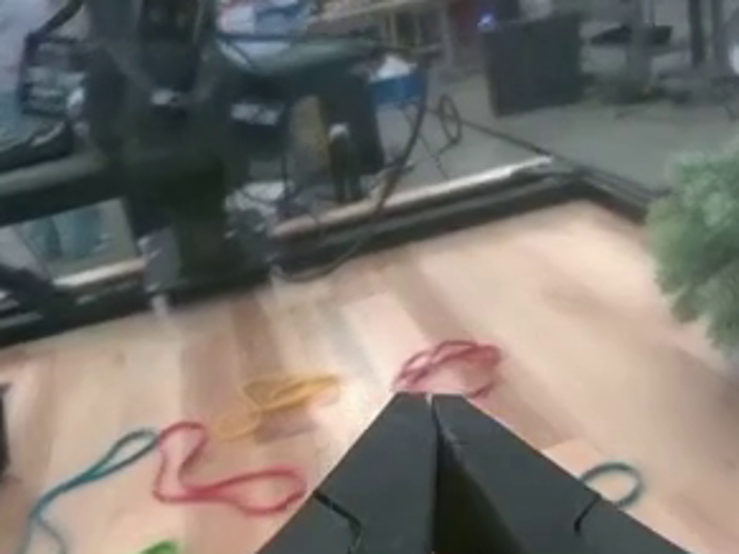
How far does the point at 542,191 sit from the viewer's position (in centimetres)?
81.1

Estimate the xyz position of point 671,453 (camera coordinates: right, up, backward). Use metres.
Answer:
(0.149, -0.088, -0.409)

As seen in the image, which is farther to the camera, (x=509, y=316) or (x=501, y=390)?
(x=509, y=316)

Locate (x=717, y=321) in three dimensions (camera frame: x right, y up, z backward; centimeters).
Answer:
(16.8, -2.2, -40.1)

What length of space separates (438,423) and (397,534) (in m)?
0.029

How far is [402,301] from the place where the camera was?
25.87 inches

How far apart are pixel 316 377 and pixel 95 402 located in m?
0.166

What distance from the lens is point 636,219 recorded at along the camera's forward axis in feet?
2.367

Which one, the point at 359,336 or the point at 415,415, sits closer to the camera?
the point at 415,415

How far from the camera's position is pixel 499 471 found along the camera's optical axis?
8.1cm

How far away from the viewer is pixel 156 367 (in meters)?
0.627

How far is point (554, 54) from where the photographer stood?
13.697ft

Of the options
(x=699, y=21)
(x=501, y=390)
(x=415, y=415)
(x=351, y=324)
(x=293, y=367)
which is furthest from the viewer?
(x=699, y=21)

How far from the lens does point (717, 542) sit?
1.135 feet

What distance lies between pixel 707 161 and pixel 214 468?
318 millimetres

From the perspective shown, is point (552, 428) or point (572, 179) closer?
point (552, 428)

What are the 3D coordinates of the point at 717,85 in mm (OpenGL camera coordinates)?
(1714, 945, -4088)

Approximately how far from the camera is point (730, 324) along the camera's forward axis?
40.0cm

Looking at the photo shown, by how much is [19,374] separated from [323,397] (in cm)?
28.8

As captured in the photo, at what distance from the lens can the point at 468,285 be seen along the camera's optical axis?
0.660 m

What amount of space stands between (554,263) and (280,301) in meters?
0.232

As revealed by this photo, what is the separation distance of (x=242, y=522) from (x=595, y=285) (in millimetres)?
325

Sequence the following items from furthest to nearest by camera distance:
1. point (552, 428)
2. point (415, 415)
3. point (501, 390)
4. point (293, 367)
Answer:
point (293, 367)
point (501, 390)
point (552, 428)
point (415, 415)
